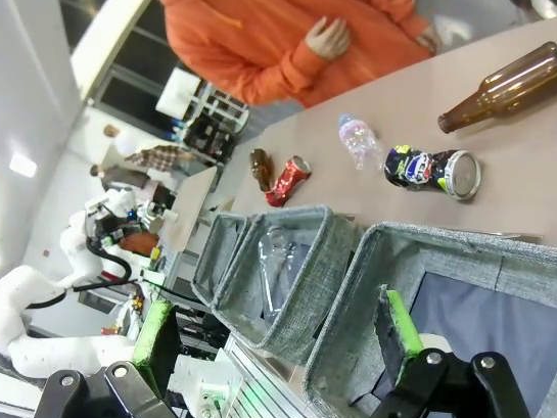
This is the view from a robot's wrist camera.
The picture puts the surface at <196, 87> at a depth of 4.21 m.
The picture puts the surface at <469, 14> at a depth of 1.61 m.
The picture puts the surface at <375, 229> at a depth of 0.41 m.
The picture puts the surface at <72, 191> at a depth of 4.77 m.
The picture puts the surface at <94, 216> at a depth of 1.05 m.
The picture puts the surface at <385, 409> at a depth of 0.08 m.
The z-distance from the camera to the surface at <94, 159> is 4.89 m.
